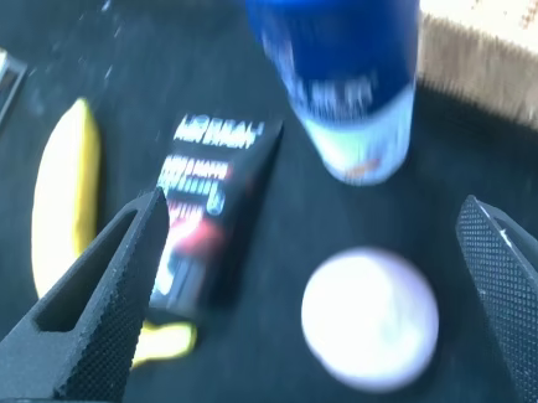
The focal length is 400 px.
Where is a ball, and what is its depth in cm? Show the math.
Pixel: (370, 319)
Endpoints: (370, 248), (370, 391)
Apparent span = 391 − 248 = 143 px
Real span ≈ 6.9 cm
Depth = focal length × real span / apparent span = 400 × 6.9 / 143 = 19.3 cm
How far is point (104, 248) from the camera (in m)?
0.100
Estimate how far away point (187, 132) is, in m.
0.259
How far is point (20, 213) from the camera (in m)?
0.303
